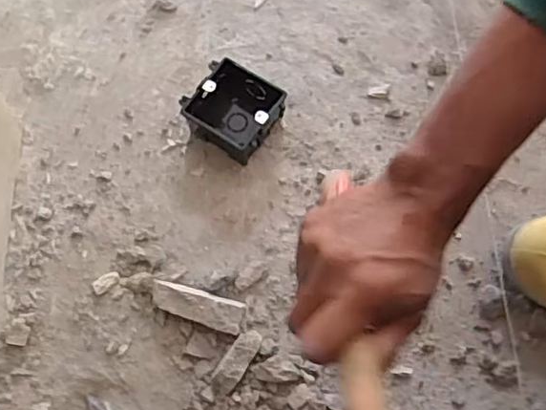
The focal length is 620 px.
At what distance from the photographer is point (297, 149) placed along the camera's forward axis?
636 millimetres

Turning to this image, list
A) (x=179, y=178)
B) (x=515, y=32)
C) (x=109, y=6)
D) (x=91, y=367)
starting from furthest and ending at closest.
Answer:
1. (x=109, y=6)
2. (x=179, y=178)
3. (x=91, y=367)
4. (x=515, y=32)

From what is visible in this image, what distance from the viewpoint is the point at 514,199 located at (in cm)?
61.8

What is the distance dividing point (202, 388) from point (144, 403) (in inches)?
2.23

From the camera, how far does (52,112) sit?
65.0 cm

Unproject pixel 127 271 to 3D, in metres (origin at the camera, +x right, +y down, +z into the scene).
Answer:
(-0.139, 0.064, 0.587)

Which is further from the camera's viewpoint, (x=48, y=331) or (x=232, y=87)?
(x=232, y=87)

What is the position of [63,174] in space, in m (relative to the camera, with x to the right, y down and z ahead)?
(-0.214, -0.031, 0.624)

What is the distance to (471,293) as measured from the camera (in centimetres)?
58.1

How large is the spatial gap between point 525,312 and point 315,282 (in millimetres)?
297

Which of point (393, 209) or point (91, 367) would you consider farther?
point (91, 367)

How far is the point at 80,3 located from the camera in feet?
2.32

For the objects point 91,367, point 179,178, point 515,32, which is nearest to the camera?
point 515,32

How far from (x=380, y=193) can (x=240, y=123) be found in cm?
27.7

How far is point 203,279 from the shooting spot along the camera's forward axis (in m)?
0.59

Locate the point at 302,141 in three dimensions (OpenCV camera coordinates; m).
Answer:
(0.030, -0.065, 0.639)

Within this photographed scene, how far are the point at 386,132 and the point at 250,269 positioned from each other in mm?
203

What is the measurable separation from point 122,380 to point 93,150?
0.768 ft

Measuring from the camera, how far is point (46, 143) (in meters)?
0.64

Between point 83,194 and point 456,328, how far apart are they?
0.38 m

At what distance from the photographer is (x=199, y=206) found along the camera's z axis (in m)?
0.61

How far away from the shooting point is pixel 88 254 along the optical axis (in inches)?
23.41

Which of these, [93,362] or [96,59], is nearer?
[93,362]
